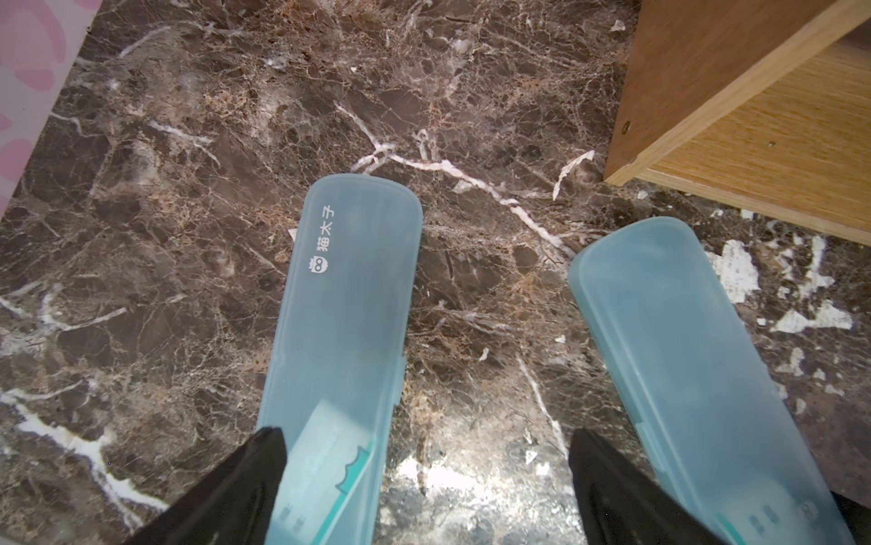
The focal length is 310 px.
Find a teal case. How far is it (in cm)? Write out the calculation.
Location: (337, 364)
Opposite edges: (273, 351), (403, 377)
Span in the image = sqrt((403 - 273)**2 + (377 - 351)**2) = 133 px
Actual span ~ 7.7 cm
Depth = focal length * actual span / span in the image = 310 * 7.7 / 133 = 17.9 cm
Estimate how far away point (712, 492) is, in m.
0.160
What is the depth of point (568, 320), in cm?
19.1
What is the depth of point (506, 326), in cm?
19.1
